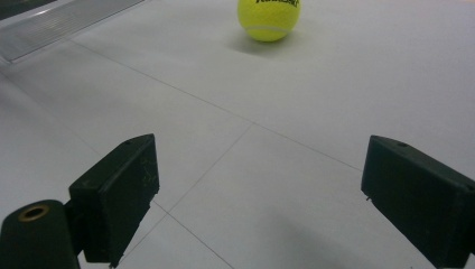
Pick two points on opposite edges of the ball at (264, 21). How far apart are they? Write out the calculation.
Physical size ≈ 6.1 cm
Edge pixels: (239, 21), (297, 21)
Apparent size = 297 - 239 = 58 px
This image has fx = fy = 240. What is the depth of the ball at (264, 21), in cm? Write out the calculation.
Depth = focal length × physical size / apparent size = 240 × 6.1 / 58 = 25.2 cm
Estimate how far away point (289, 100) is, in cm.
21.0
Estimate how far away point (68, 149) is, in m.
0.20
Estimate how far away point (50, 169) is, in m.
0.19
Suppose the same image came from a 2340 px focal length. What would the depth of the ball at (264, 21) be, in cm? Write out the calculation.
Depth = focal length × physical size / apparent size = 2340 × 6.1 / 58 = 246.1 cm
